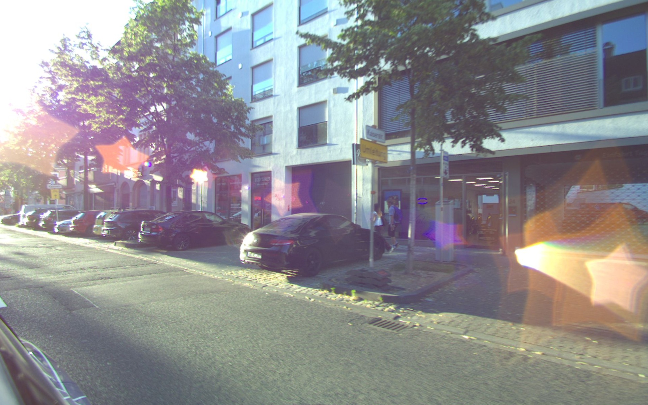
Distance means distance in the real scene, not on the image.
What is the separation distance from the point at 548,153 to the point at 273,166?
39.0 ft

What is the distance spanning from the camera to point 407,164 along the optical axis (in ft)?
41.0

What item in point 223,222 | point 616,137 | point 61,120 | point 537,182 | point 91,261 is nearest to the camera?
point 616,137

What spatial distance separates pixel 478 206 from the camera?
29.0m

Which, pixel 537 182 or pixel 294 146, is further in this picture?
pixel 294 146

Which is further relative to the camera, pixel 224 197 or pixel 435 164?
pixel 224 197

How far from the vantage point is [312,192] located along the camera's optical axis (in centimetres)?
1646

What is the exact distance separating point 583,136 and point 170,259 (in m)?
12.5

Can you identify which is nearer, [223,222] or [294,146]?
[223,222]

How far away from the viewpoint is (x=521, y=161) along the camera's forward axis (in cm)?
1065

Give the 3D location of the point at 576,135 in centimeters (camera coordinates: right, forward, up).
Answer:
(707, 925, 176)

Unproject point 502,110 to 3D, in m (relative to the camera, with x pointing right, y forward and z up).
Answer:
(3.49, 6.41, 1.68)

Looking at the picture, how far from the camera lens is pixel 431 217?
12240 mm

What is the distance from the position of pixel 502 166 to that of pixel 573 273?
440cm

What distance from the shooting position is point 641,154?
357 inches

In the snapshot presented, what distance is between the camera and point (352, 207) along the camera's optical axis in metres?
14.2

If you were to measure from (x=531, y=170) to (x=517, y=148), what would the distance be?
4.25ft

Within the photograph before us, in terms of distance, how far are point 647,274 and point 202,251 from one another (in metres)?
12.5

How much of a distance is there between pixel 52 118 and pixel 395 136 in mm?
22029

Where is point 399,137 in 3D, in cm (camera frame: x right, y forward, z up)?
(318, 1325, 244)

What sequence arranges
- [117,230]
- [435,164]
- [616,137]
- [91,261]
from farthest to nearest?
[117,230], [435,164], [91,261], [616,137]

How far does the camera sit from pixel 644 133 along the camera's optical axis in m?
8.38

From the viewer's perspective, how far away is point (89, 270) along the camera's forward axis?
328 inches
